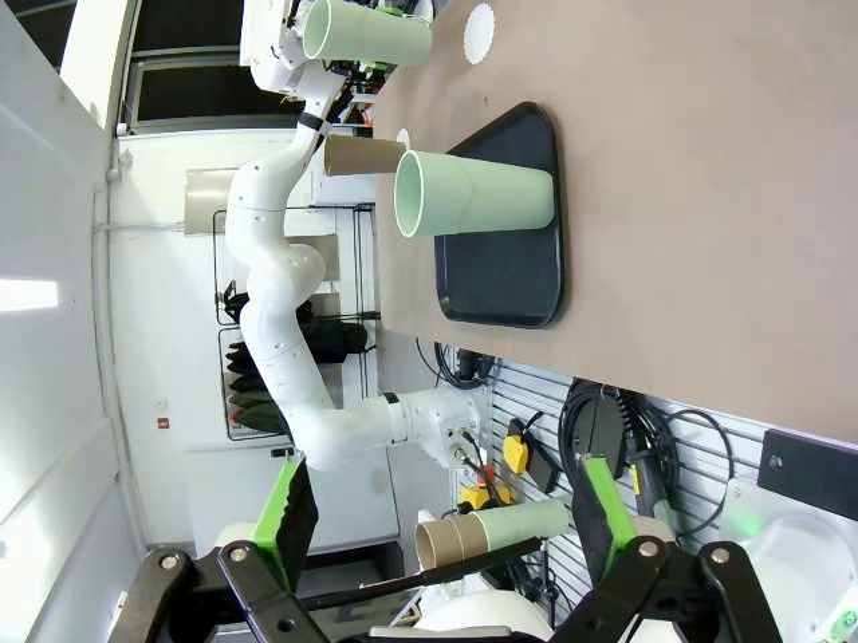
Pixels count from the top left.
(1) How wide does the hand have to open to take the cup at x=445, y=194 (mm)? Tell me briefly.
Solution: It measures about 72 mm.
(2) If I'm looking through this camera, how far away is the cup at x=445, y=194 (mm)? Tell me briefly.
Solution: Somewhere near 440 mm.
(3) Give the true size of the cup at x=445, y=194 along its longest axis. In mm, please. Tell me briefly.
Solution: Around 172 mm long.
